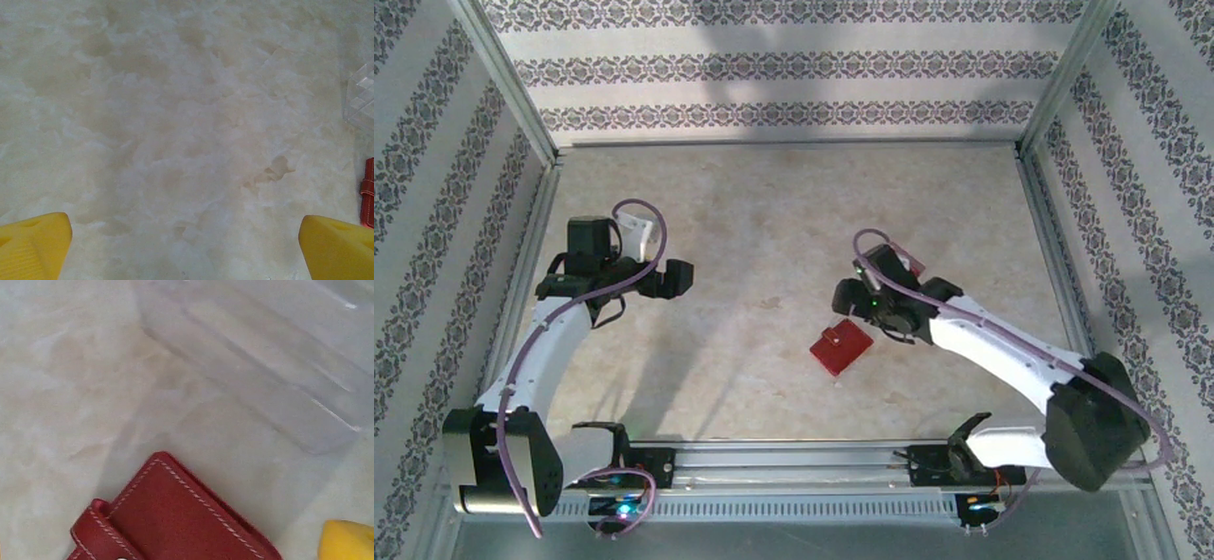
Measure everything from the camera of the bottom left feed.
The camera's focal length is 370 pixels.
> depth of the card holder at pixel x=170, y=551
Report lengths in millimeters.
174 millimetres
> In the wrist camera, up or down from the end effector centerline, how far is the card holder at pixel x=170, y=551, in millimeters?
down: 68 millimetres
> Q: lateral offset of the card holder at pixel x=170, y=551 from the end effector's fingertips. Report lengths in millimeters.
right: 6 millimetres
